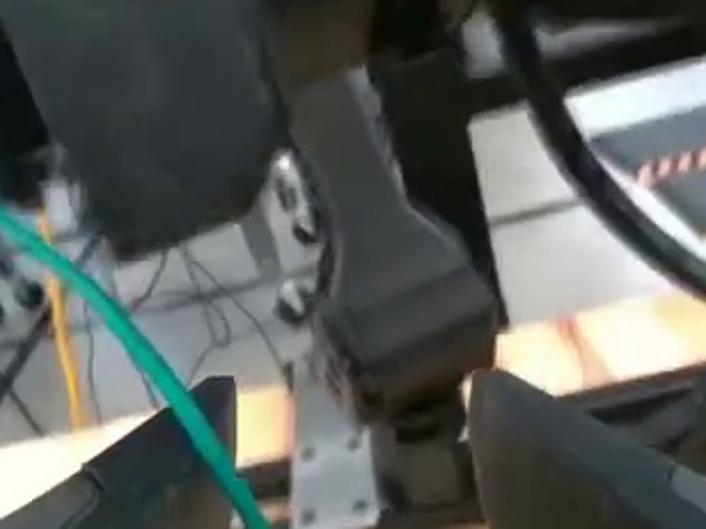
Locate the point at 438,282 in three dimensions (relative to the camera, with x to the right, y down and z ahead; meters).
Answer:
(0.040, 0.009, 0.359)

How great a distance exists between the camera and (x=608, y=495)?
70 mm

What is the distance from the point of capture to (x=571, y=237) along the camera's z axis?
2.19 m

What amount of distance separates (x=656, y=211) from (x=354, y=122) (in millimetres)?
2015

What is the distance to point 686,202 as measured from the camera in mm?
2188

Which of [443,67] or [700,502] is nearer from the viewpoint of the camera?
[700,502]

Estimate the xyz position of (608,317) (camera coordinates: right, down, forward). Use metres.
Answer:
(0.186, 0.039, 0.559)

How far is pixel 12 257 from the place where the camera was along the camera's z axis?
2706 millimetres

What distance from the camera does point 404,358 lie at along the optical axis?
35.6 cm

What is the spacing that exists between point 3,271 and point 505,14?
2.91 meters

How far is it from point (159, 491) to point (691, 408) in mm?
386

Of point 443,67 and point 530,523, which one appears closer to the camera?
point 530,523

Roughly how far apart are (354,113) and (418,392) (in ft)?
0.47

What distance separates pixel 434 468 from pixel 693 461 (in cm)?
13.4

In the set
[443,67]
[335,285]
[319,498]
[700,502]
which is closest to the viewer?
[700,502]

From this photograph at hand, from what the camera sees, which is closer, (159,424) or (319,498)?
(159,424)

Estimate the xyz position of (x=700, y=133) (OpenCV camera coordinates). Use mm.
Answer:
(1152, -435, 2567)

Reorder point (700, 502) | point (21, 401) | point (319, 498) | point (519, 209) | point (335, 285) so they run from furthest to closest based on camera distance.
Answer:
point (519, 209), point (21, 401), point (319, 498), point (335, 285), point (700, 502)

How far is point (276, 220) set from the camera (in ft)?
7.17

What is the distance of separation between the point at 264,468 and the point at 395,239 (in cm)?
19.8

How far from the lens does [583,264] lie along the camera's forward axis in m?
2.04

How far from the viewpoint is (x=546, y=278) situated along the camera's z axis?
2034 millimetres

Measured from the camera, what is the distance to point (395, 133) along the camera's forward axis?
28.04 inches
